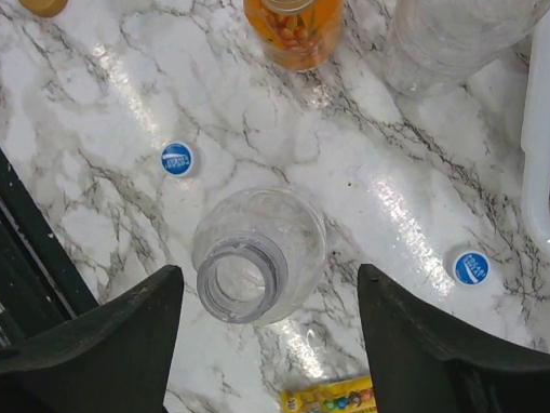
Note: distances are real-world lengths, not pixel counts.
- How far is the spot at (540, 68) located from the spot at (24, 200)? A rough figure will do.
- 40cm
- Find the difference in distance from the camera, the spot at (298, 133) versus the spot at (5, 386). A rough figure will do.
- 29cm
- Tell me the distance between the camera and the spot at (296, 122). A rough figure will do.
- 34cm
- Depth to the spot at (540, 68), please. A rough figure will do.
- 22cm
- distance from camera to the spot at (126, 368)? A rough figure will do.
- 9cm
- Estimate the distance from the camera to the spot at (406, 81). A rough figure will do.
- 29cm
